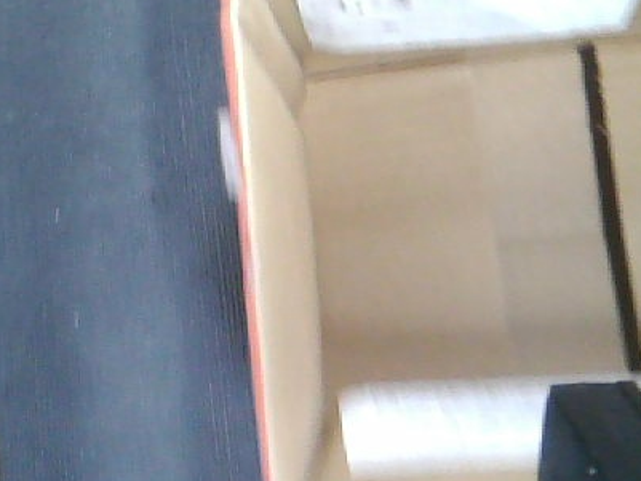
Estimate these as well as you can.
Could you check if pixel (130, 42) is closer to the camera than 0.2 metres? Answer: No.
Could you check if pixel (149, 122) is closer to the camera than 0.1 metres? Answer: No.
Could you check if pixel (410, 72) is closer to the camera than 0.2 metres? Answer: No.
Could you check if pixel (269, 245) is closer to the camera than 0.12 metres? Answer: No.
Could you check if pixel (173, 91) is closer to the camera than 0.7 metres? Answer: Yes.
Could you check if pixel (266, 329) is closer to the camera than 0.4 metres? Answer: Yes.
